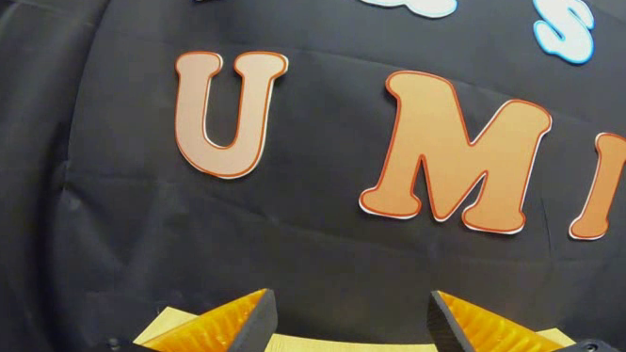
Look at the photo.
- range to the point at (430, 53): 19.7 inches
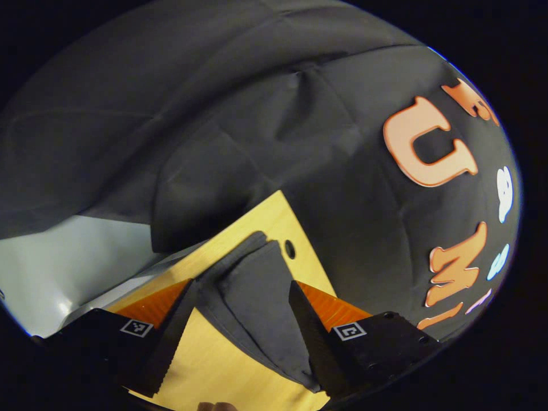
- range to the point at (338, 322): 3.1 inches
